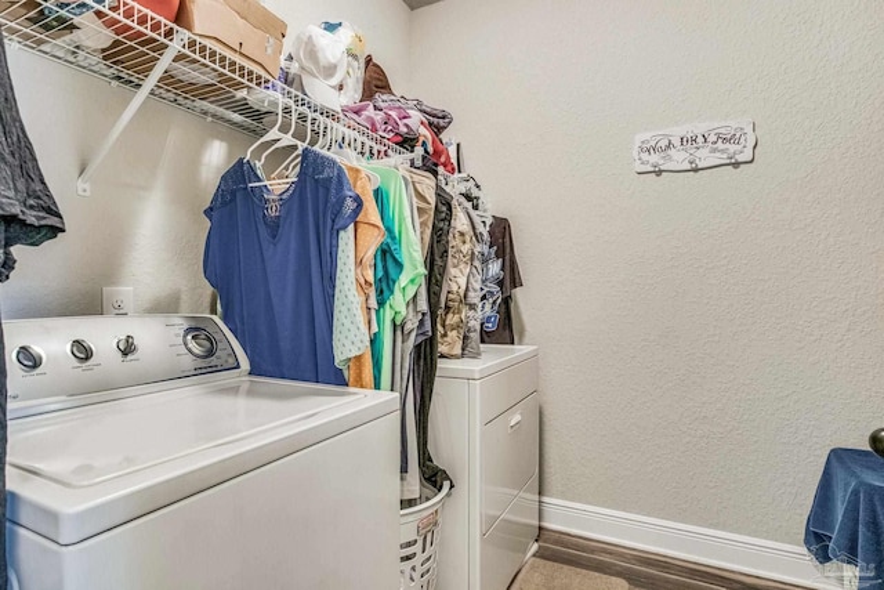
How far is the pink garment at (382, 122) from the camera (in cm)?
181.6
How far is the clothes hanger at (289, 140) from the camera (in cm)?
143.4
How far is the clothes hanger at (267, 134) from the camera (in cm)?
128.8
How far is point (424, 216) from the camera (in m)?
1.397
